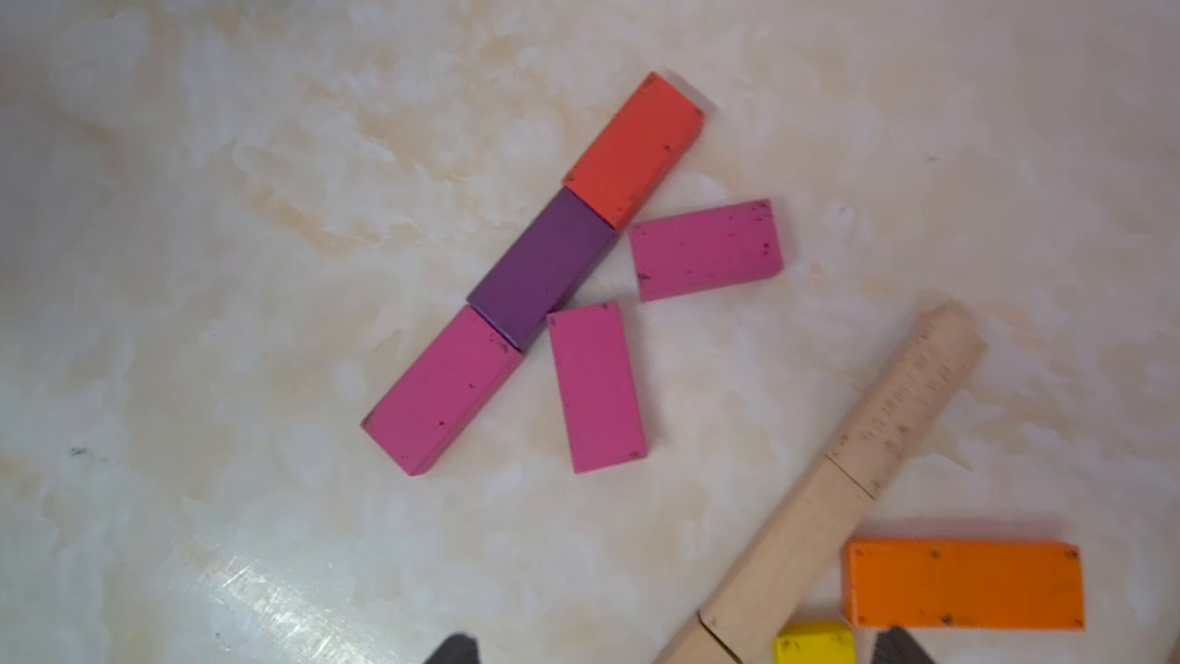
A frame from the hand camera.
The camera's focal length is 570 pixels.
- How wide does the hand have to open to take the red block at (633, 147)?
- 3.2 centimeters
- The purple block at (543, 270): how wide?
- 3.1 centimeters
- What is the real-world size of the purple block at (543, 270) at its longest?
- 6.0 centimeters
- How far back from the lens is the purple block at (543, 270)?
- 23.3 centimeters
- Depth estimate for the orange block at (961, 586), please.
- 21.8 centimeters
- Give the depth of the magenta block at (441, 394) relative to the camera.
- 22.5 centimeters
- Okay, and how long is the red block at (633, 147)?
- 6.1 centimeters
